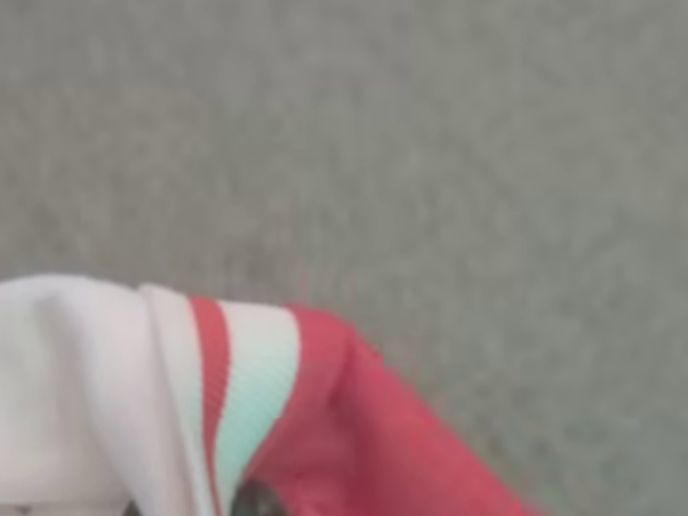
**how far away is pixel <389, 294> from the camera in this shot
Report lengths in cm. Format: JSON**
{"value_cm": 15.1}

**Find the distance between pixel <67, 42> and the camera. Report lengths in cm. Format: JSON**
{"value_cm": 15.8}

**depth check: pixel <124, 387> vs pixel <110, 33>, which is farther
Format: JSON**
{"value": "pixel <110, 33>"}

